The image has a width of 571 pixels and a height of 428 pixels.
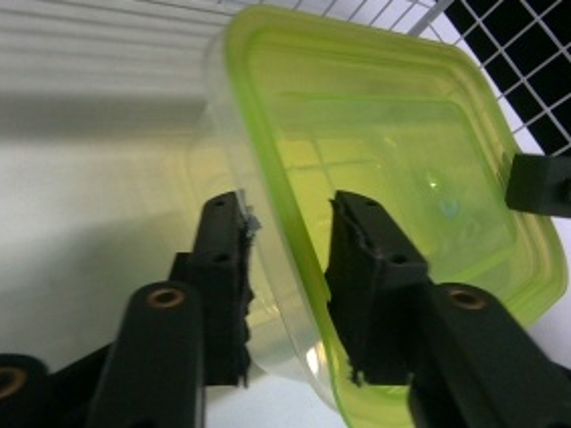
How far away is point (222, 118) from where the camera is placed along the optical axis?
95mm

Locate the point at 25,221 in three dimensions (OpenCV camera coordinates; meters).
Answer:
(-0.072, 0.002, 0.115)

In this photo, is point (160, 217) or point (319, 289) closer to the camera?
point (319, 289)

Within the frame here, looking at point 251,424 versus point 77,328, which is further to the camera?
point 251,424

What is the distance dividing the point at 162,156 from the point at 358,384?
0.104 m

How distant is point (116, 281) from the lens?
0.404 ft

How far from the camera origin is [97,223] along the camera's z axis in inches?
5.04

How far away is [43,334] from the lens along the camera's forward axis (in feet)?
0.347

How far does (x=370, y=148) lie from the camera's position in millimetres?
183

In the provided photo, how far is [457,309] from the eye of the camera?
6.7 centimetres

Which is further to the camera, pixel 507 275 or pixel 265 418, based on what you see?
pixel 507 275

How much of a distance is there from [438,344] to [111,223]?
102mm

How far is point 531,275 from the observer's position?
0.629 feet

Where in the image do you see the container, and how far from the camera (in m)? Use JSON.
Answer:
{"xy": [386, 146], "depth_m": 0.187}

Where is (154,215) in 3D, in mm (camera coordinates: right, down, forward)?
(-43, 0, 141)

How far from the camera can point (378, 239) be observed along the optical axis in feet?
0.269

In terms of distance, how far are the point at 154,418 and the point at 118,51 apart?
0.155 meters

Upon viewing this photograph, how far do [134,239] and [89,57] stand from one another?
0.074m
